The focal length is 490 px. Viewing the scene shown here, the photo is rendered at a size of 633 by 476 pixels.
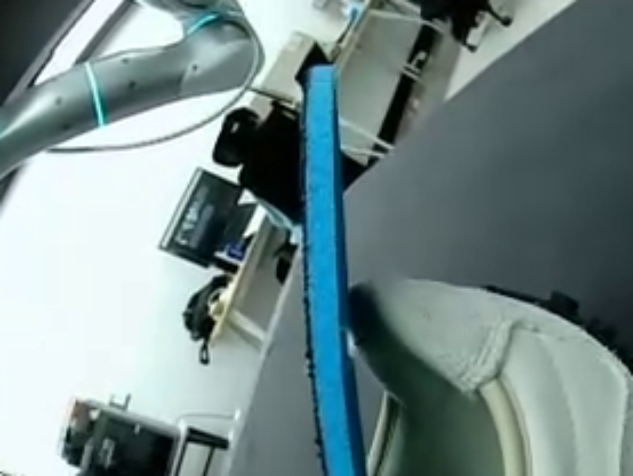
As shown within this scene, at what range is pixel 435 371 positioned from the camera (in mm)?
108

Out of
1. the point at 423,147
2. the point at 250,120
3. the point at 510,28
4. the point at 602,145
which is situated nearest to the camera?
the point at 602,145

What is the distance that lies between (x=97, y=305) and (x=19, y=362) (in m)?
0.64

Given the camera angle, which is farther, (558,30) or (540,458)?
(558,30)

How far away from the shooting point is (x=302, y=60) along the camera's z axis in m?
3.54

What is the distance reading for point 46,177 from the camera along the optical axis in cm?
294.3

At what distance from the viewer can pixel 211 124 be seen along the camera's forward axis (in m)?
3.36

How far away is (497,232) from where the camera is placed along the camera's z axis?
29.6cm

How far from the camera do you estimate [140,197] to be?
10.100ft

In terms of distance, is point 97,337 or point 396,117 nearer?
point 97,337

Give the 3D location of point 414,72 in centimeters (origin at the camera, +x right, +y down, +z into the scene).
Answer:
(79.4, -146.0, 394.8)

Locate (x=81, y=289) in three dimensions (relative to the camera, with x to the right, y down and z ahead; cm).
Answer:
(-149.7, 25.1, 281.0)

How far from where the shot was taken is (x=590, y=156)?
9.29 inches

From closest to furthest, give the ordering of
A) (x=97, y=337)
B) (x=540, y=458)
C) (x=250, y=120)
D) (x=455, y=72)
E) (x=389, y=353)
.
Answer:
(x=540, y=458)
(x=389, y=353)
(x=250, y=120)
(x=97, y=337)
(x=455, y=72)

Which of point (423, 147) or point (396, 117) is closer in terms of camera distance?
point (423, 147)

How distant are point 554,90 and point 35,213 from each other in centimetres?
326.2

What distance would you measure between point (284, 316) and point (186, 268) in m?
2.36

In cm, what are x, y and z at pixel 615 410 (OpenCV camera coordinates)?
(7.3, 3.9, 9.5)

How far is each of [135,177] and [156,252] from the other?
55.3cm

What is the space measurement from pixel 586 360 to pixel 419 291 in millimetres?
46

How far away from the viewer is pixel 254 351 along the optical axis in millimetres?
3042

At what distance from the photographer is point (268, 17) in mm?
3737

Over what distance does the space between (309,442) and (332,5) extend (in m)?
4.14
